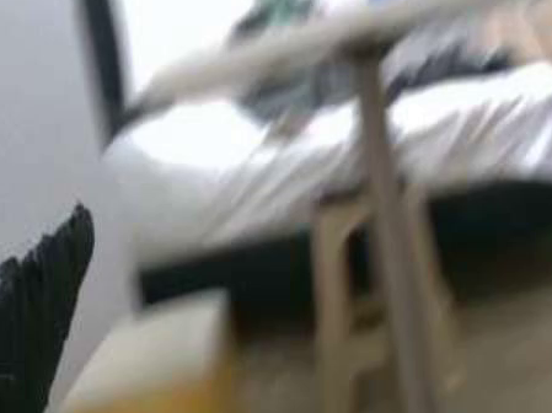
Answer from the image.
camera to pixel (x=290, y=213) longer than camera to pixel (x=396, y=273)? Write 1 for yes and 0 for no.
1
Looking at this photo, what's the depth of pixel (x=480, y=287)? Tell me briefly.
2.18 meters, roughly.
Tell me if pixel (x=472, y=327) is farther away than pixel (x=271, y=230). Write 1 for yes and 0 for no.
0
